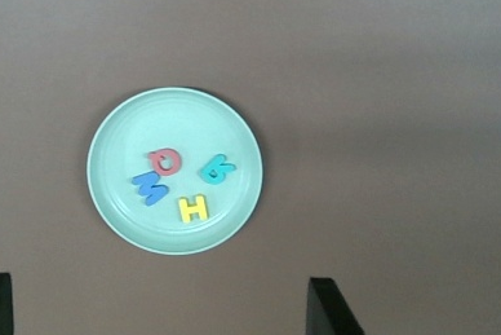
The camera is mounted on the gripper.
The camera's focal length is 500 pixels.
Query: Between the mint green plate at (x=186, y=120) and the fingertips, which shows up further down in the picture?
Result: the fingertips
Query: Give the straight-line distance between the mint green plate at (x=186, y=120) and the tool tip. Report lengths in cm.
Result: 41.9 cm
